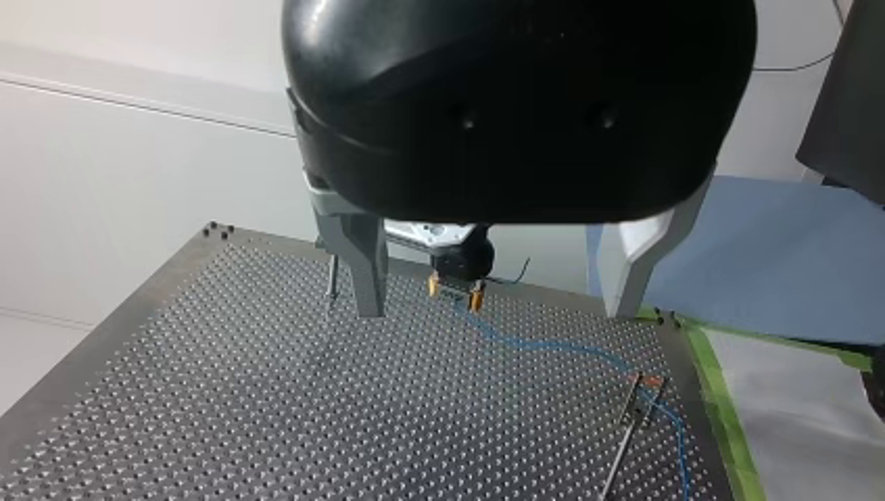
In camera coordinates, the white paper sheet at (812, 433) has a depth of 34 inches.
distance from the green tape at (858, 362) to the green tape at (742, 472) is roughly 18 inches
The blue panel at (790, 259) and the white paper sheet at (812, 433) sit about 19 inches from each other.
